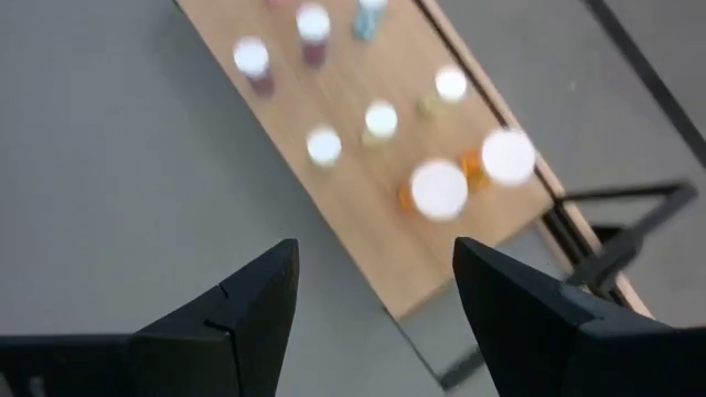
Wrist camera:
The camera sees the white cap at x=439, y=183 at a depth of 27.9 cm.
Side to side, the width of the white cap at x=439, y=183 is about 4.4 cm.
